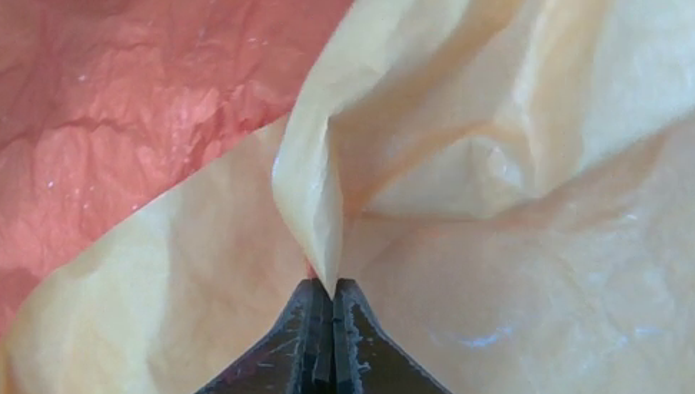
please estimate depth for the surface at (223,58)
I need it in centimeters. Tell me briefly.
The depth is 28 cm.
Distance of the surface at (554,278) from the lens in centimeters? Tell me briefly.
22 cm from the camera.
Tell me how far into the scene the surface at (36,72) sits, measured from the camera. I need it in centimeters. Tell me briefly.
30 cm, roughly.
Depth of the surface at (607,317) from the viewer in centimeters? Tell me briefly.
It's roughly 21 cm from the lens.
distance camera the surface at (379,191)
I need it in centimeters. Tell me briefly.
I'd say 18 cm.
